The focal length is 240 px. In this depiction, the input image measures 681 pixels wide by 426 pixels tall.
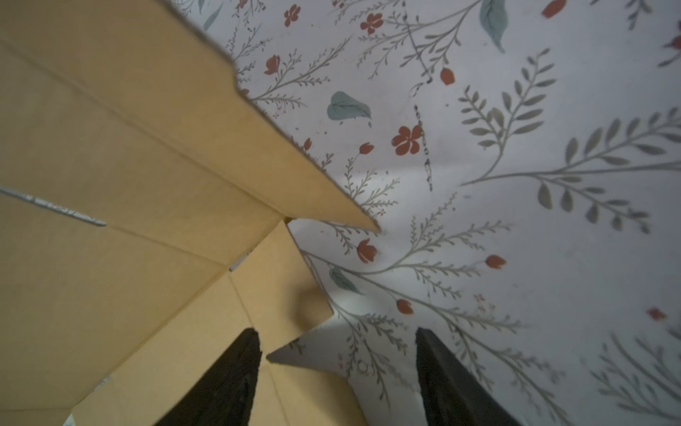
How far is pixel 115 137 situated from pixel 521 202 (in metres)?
0.156

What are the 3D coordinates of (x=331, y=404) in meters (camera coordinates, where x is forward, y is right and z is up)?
(0.117, -0.003, -0.090)

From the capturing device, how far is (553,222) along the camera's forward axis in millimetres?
99

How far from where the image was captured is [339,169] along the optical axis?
0.481 ft

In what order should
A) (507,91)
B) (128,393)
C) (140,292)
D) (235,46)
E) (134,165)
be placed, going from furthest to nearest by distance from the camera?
(235,46) → (128,393) → (140,292) → (507,91) → (134,165)

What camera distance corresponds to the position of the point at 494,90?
11.7cm

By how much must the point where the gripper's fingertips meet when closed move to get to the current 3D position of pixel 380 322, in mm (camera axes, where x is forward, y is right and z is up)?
(26, 21, -3)

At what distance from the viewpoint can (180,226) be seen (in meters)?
0.117

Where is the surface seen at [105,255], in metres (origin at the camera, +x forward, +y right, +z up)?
(0.115, -0.113, -0.021)

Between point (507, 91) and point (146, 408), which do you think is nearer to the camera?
point (507, 91)

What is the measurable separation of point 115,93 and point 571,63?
17.2 centimetres

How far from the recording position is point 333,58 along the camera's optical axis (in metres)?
0.164

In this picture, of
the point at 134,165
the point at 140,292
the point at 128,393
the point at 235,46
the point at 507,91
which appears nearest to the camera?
the point at 134,165

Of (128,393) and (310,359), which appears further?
(128,393)

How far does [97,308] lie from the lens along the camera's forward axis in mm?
136

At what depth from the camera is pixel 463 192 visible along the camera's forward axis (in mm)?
115

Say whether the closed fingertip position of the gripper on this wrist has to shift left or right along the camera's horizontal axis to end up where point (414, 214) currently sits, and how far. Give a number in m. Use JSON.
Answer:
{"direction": "right", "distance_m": 0.039}

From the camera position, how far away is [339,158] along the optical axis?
0.485 ft

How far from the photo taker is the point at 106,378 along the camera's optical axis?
0.177 metres

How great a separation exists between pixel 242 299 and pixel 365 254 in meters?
0.078

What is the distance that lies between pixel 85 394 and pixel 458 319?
27.1 cm

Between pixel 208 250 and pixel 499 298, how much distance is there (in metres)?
0.148

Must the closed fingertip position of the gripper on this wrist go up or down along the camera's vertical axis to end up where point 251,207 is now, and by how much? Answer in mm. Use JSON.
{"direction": "up", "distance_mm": 51}

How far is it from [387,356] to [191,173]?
0.118 metres

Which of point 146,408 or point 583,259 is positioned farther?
point 146,408

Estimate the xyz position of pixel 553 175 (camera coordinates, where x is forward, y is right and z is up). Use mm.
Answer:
(101, 92, 13)

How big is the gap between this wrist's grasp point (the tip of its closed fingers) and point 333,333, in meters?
0.038
